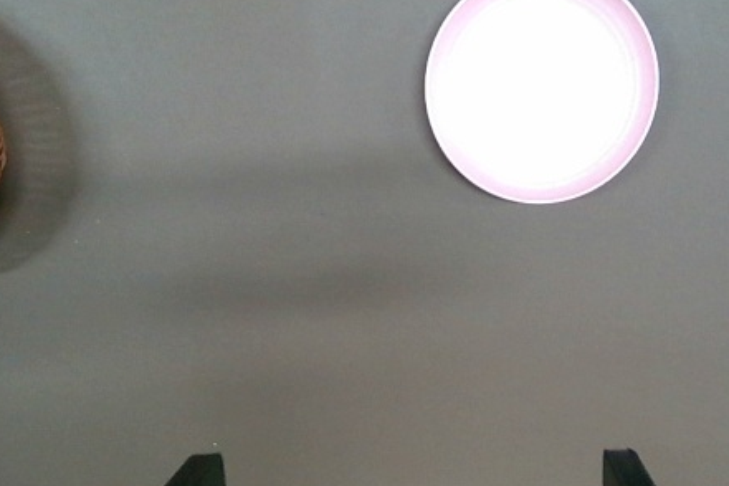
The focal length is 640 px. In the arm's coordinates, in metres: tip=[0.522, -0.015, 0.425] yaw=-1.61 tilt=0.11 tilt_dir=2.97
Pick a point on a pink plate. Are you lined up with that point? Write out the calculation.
Pink plate: at (543, 65)
Where the gripper would land: (447, 188)
Gap right in the picture: about 0.084 m
Gap up in the picture: about 0.107 m
Picture right, in the arm's axes = (cos(yaw), sin(yaw)) = (cos(-1.61), sin(-1.61)) = (-0.039, -0.999)
Picture up, in the arm's axes = (-sin(yaw), cos(yaw)) = (0.999, -0.039)
Move = gap right * picture right + gap up * picture up = 0.084 * (-0.039, -0.999) + 0.107 * (0.999, -0.039) = (0.104, -0.088) m
Goal = tip + move = (0.522, -0.015) + (0.104, -0.088) = (0.626, -0.103) m
Length of the move = sqrt(0.104^2 + (-0.088)^2) = 0.136 m
Lined up (within 0.02 m)? 0.136 >= 0.02, so no
